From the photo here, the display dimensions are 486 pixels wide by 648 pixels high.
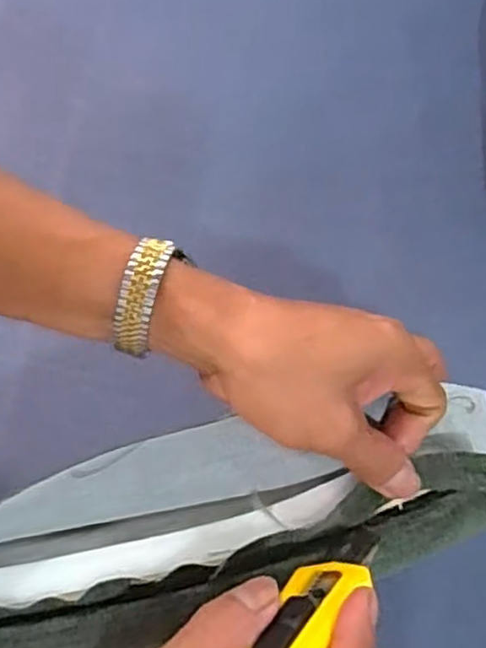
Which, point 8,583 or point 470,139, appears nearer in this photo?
point 8,583

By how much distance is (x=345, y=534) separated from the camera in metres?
0.347

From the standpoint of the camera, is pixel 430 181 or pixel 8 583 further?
pixel 430 181

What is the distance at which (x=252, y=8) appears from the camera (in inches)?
24.00

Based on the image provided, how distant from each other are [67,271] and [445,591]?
1.267ft

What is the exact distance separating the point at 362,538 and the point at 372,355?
0.097m

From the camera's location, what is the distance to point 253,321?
0.290 m

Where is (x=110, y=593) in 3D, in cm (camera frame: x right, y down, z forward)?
(-6.3, 12.0, 32.9)

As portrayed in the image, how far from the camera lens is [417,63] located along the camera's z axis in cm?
58.5

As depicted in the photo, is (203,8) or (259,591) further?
(203,8)

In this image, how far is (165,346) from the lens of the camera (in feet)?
1.005

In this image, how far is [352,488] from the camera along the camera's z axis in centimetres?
34.6

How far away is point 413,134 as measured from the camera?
1.925ft

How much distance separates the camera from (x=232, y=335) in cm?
28.8

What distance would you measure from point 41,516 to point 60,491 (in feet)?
0.077

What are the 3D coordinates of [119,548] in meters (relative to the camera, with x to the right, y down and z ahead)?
(-0.060, 0.102, 0.333)

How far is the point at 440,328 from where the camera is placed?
0.571m

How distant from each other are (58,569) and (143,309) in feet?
0.432

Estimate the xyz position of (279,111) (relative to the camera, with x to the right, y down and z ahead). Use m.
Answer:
(0.033, -0.196, 0.588)

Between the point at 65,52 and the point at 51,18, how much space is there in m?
0.044

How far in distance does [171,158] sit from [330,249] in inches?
6.35
